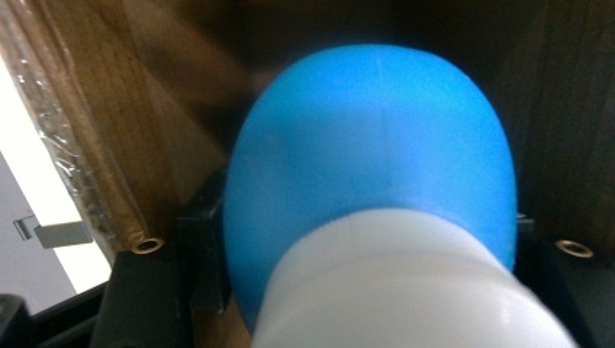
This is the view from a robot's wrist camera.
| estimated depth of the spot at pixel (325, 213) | 0.07m |
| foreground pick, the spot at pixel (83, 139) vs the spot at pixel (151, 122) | the spot at pixel (83, 139) |
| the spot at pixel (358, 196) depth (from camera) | 0.07m |
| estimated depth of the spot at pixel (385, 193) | 0.07m |
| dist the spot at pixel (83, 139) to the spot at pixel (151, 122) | 0.02m |
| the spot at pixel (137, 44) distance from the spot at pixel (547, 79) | 0.10m |
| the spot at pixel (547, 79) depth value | 0.08m |
